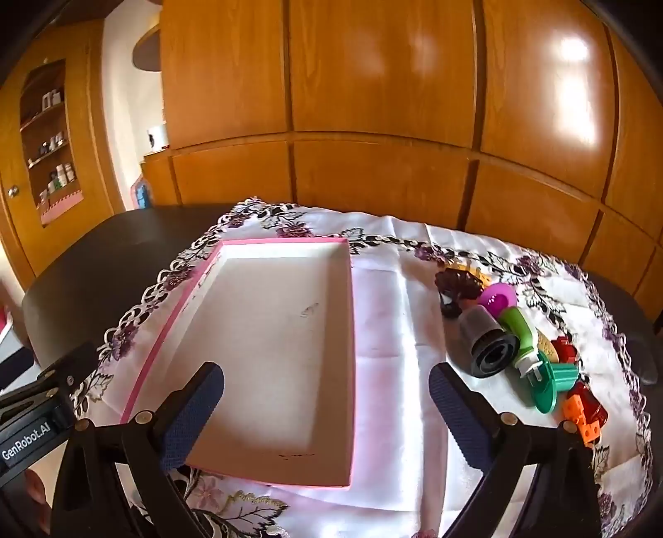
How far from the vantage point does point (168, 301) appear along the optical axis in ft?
1.005

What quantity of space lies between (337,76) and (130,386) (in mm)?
592

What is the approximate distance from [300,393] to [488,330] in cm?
18.8

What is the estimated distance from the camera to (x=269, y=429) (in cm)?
18.0

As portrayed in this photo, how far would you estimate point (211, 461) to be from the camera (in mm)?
154

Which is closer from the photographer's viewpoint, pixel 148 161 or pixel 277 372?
pixel 277 372

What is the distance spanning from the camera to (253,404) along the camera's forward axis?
19.8cm

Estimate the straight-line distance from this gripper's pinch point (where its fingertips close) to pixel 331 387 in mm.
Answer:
96

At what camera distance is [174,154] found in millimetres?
564

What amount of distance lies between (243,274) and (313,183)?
30.4cm

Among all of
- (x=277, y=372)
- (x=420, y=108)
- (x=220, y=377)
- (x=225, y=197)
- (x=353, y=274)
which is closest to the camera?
(x=220, y=377)

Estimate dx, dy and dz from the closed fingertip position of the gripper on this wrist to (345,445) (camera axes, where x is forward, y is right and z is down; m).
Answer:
(0.040, 0.014, 0.083)

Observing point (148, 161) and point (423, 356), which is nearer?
point (423, 356)

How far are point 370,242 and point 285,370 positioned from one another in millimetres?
259

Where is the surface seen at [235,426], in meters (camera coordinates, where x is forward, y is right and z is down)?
(0.180, -0.075, 0.114)

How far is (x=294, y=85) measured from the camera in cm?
39.5

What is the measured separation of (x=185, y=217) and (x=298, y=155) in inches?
12.46

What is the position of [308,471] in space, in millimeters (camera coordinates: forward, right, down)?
(153, -13, 135)

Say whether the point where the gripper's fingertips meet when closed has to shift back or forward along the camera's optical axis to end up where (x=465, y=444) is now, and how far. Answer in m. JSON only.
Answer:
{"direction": "back", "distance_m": 0.062}

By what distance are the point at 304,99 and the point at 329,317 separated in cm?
44.2

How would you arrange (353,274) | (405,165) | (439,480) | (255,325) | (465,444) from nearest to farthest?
(465,444)
(439,480)
(255,325)
(353,274)
(405,165)

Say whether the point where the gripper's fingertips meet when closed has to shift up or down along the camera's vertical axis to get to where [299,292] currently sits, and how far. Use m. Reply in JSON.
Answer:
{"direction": "up", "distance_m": 0.033}

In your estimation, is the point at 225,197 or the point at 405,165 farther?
the point at 225,197

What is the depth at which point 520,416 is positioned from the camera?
174 mm

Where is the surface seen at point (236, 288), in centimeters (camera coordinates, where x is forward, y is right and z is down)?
(31.7, -11.6, -0.1)

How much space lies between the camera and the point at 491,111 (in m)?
0.321

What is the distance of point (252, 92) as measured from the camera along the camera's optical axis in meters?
0.419
